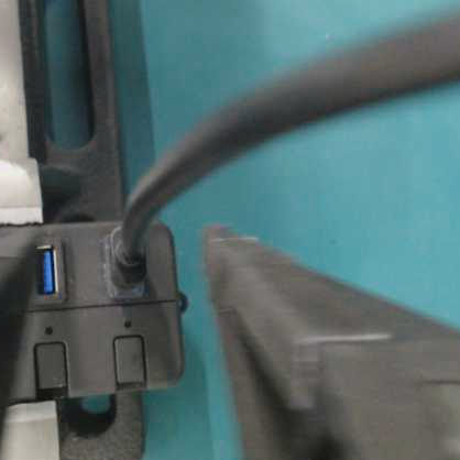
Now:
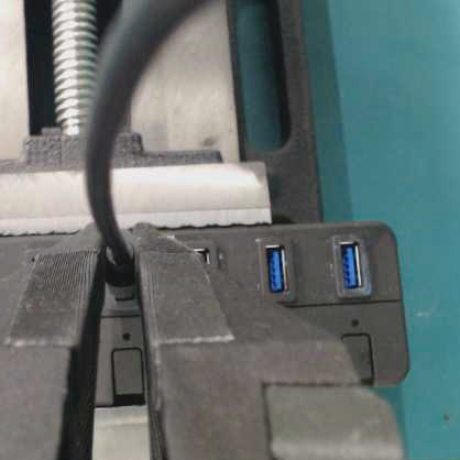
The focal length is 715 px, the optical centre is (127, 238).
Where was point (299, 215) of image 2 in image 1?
[101, 215]
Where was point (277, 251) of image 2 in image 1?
[49, 252]
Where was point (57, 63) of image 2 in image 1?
out of view
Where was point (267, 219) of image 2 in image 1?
[39, 218]
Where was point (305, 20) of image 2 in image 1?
[115, 15]
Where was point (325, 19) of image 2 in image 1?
[135, 14]
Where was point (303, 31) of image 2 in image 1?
[108, 26]
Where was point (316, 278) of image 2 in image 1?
[88, 280]
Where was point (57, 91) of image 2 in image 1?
out of view
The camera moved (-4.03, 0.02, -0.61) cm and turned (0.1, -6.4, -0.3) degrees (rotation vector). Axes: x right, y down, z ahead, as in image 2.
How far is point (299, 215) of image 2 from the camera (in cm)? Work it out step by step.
Same point in image 1: (101, 215)
Lens distortion: small
Corrected for the turn = (101, 215) rotated by (-0.1, 6.4, 0.3) degrees = (181, 216)
Shift in x = 181 - 299 = -118 px
Pixels from centre = 181 - 127 = 54 px
Depth = (focal length * move right - pixels from centre * move ahead) / shift = (715 * (-4.03) - 54 * (-0.61)) / (-118) = (-2881.45 - (-32.94)) / (-118) = -2848.51 / (-118) = 24.1 cm
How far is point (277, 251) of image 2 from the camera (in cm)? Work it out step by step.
Same point in image 1: (49, 252)
Lens distortion: small
Corrected for the turn = (49, 252) rotated by (-0.1, 6.4, 0.3) degrees = (129, 253)
Shift in x = 129 - 277 = -148 px
Pixels from centre = 129 - 127 = 2 px
Depth = (focal length * move right - pixels from centre * move ahead) / shift = (715 * (-4.03) - 2 * (-0.61)) / (-148) = (-2881.45 - (-1.22)) / (-148) = -2880.23 / (-148) = 19.5 cm
